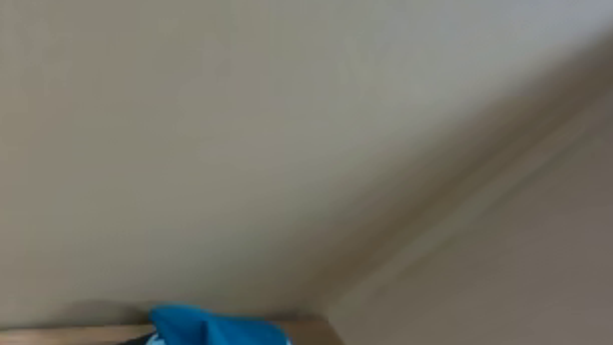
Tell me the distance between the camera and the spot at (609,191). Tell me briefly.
It's roughly 87.8 cm from the lens.
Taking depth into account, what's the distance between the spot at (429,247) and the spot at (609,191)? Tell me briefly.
That's roughly 24.1 cm.
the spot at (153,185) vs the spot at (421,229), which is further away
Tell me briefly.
The spot at (421,229) is the more distant one.
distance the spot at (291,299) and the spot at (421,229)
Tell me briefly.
My estimate is 21.2 cm.
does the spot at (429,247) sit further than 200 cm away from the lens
no
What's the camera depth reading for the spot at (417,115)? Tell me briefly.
The camera is 72.4 cm from the spot at (417,115).
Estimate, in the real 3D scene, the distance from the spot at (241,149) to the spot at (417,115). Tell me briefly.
Best guess: 21.7 cm.
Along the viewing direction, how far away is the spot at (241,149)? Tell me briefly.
The spot at (241,149) sits about 60.4 cm away.
